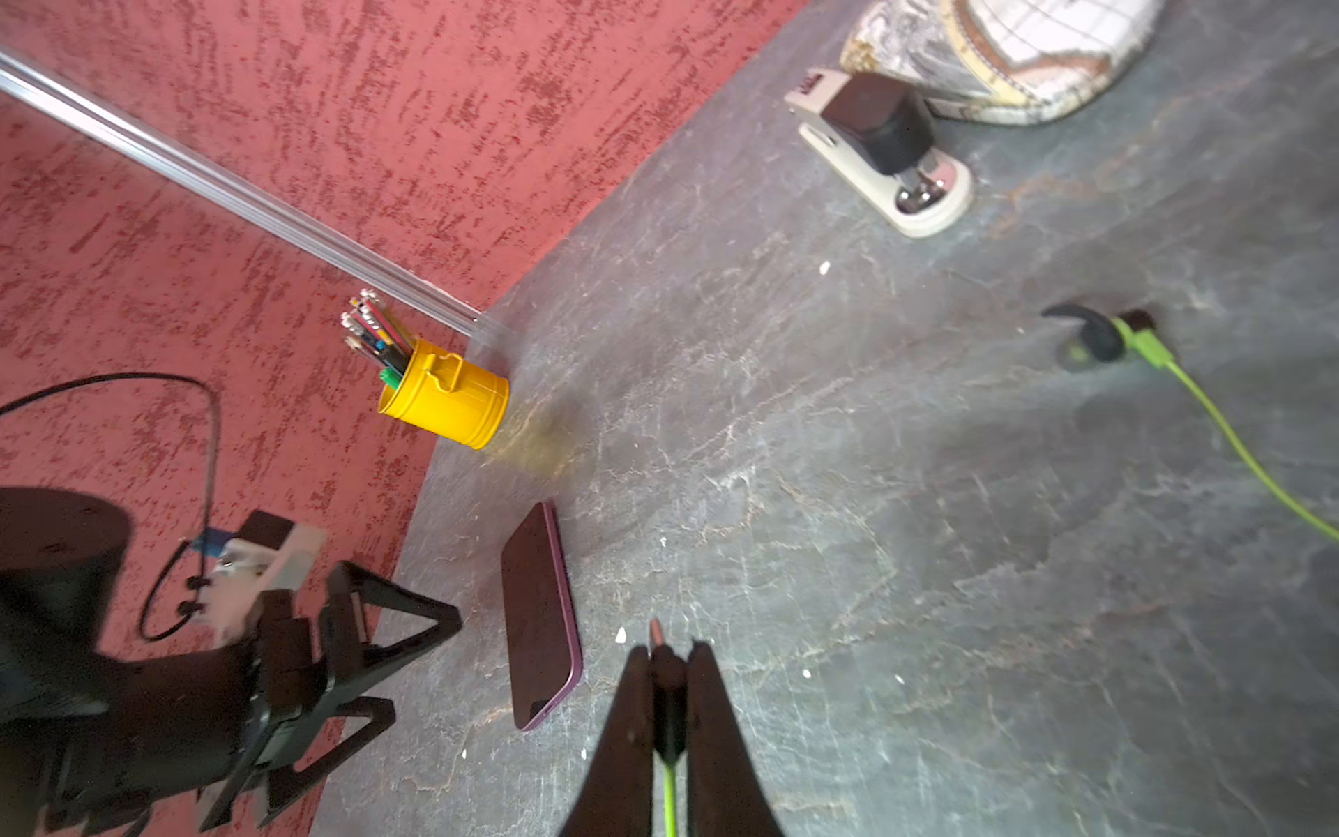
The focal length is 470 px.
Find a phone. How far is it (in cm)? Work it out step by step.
Pixel: (537, 594)
Opposite edges: (531, 510), (550, 712)
Span in pixels = √((550 − 531)² + (712 − 510)²) = 203 px
Actual span ≈ 14.8 cm
Depth = focal length × actual span ÷ span in pixels = 470 × 14.8 ÷ 203 = 34.3 cm
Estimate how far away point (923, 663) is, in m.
0.171
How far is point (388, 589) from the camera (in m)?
0.269
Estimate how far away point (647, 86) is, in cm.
48.9
